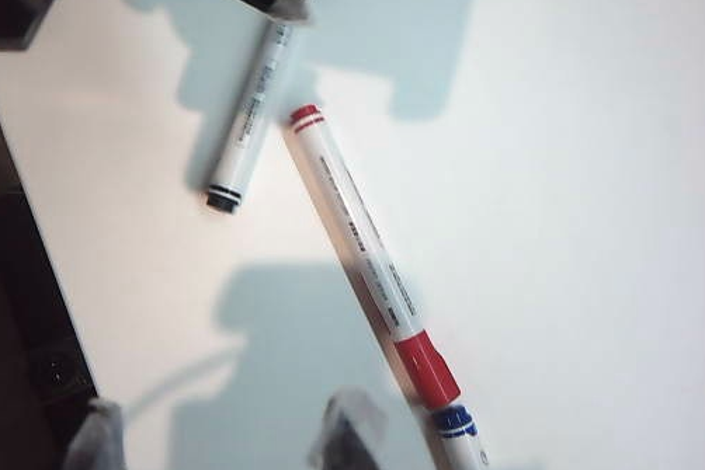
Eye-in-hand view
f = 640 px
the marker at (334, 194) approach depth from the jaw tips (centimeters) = 18
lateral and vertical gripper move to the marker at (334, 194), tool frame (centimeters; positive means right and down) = (3, 8)
